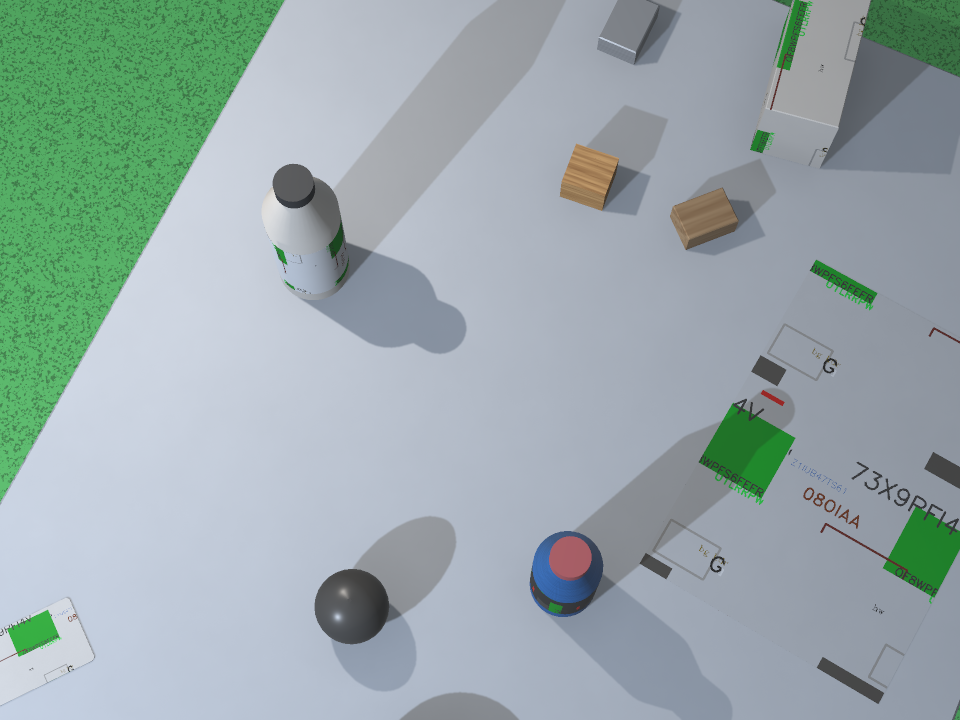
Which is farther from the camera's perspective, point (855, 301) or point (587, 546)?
point (855, 301)

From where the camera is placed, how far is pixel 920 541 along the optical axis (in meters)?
1.342

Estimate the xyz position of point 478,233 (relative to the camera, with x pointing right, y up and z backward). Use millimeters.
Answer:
(-1, 105, -1419)

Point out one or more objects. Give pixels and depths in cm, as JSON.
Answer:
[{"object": "block", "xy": [628, 29], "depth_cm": 144.9}]

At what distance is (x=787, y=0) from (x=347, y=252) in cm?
103.4

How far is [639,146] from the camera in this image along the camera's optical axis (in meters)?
1.442

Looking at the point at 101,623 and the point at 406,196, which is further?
the point at 406,196

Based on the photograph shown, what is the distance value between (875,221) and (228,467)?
57.1 centimetres

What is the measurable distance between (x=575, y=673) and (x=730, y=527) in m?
0.169

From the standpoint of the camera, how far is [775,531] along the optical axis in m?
1.344

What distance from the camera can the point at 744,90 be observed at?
145.8 cm

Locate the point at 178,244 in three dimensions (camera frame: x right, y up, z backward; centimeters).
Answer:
(-25.0, 9.6, -141.5)

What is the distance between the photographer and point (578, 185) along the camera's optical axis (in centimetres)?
139.7

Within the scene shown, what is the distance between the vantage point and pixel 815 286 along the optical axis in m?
1.405

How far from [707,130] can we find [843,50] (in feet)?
0.438

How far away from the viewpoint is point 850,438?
1367mm

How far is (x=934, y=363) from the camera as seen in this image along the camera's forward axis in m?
1.386

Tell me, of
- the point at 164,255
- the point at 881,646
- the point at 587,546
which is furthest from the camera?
the point at 164,255
